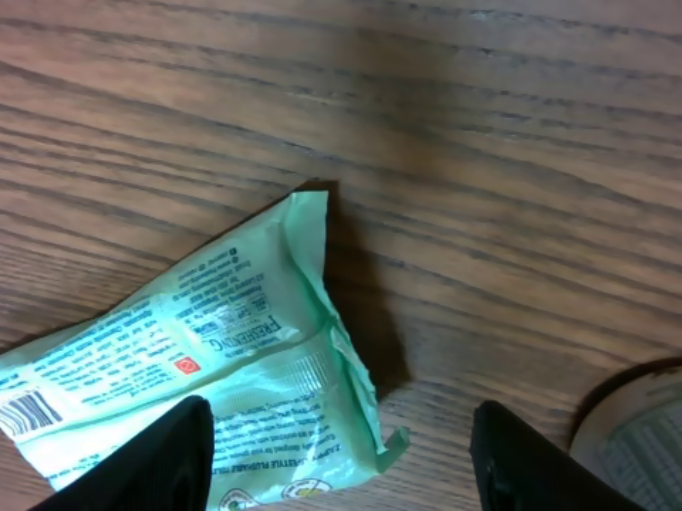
the point at (252, 34) depth (centimetres): 11
estimated depth of the point at (253, 200) (centimetres): 12
depth of the point at (309, 232) (centimetres): 12
3D dist the point at (253, 200) to the point at (309, 232) (centimetres): 2
the point at (401, 449) camera depth (centimetres): 14
est. distance the point at (252, 34) to the point at (401, 449) (centimetres): 12
closer to viewer the point at (374, 314) vs the point at (611, 33): point at (611, 33)
